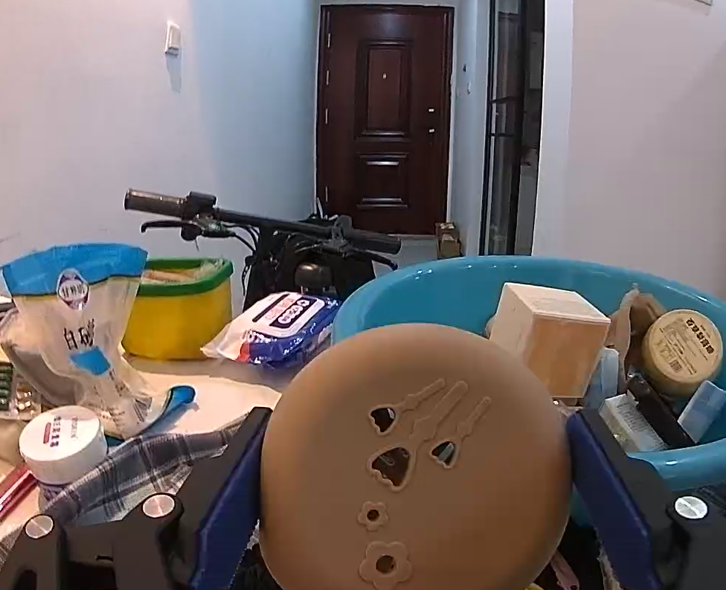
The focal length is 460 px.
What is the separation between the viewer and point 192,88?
51.56 inches

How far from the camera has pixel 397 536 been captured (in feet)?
0.304

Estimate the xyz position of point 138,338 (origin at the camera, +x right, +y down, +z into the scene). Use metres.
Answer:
(-0.244, 0.047, 0.452)

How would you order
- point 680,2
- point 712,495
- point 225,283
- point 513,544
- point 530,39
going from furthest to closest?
point 530,39, point 680,2, point 225,283, point 712,495, point 513,544

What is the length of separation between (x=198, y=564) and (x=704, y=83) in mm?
1938

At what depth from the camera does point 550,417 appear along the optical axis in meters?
0.102

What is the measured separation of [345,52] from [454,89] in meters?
1.032

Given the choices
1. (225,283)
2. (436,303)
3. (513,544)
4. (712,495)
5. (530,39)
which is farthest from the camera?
(530,39)

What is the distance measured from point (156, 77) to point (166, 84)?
2.73 inches

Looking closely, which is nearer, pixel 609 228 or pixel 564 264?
pixel 564 264

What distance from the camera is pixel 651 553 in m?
0.058

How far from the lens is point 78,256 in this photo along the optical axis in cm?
28.9

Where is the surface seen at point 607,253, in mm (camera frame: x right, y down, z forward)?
(877, -152, 1480)

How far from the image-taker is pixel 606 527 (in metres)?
0.076

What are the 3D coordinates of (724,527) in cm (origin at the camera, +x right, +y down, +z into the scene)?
(6.3, 4.3, 5.5)

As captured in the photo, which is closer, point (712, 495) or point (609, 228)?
point (712, 495)

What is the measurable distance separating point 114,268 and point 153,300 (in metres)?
0.111

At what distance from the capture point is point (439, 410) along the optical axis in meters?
0.102

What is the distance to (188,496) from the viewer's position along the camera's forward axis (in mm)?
81

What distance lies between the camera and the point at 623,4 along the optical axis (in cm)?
118.1

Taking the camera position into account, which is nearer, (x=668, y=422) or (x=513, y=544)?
(x=513, y=544)

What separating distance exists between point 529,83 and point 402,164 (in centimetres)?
195.4

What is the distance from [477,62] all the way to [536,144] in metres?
1.184
